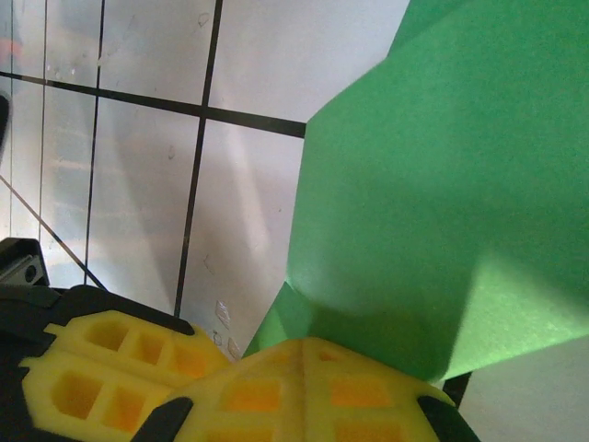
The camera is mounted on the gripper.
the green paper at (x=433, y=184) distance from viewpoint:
6.3 centimetres
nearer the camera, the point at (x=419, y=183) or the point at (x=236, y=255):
the point at (x=419, y=183)
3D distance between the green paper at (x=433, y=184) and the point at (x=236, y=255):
7.0 centimetres
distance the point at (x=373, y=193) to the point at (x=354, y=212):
0.6 centimetres
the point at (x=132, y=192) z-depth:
16.4 centimetres
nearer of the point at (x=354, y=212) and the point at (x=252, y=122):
the point at (x=354, y=212)
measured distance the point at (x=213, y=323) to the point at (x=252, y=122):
6.9 centimetres
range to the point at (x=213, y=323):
12.7 centimetres
